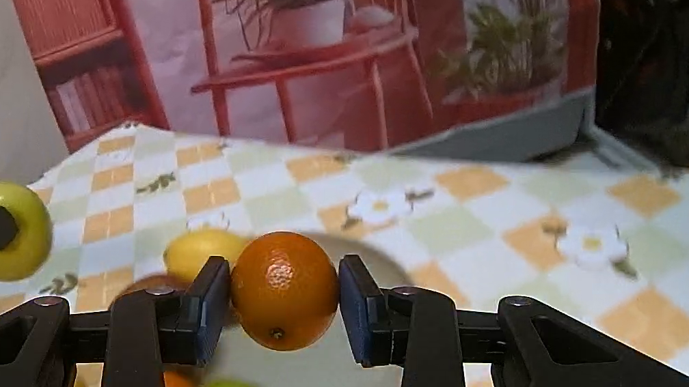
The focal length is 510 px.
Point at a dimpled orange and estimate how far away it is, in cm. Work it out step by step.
Position in the image: (285, 289)
Edges: (284, 231), (284, 351)
Apparent span = 351 - 231 = 120 px
Actual span: about 3.4 cm
Depth = focal length * actual span / apparent span = 510 * 3.4 / 120 = 14.4 cm
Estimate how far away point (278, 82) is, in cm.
98.9
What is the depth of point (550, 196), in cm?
38.2
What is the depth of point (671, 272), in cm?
26.6
